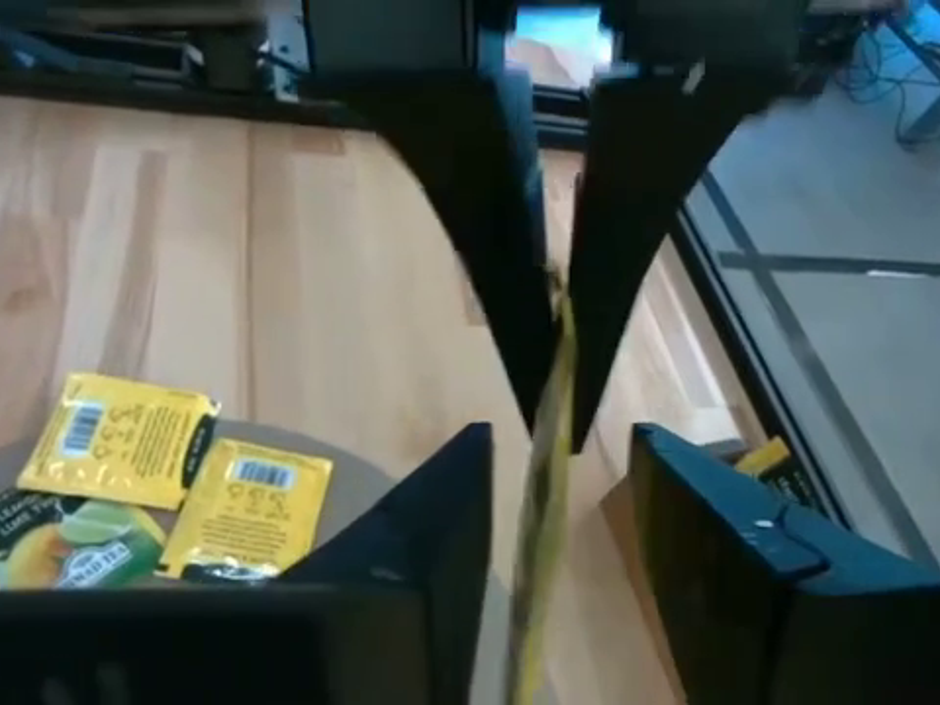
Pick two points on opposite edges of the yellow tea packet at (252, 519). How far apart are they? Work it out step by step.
Actual span: about 6.4 cm
Opposite edges: (187, 502), (314, 536)
Apparent span = sqrt((314 - 187)^2 + (536 - 502)^2) = 131 px
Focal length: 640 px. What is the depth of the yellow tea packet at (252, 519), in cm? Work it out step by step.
Depth = focal length * actual span / apparent span = 640 * 6.4 / 131 = 31.3 cm
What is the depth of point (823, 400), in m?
1.73
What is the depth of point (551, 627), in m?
0.34
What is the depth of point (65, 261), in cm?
38.0
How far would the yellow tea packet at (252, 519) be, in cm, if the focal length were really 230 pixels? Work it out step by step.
Depth = focal length * actual span / apparent span = 230 * 6.4 / 131 = 11.2 cm
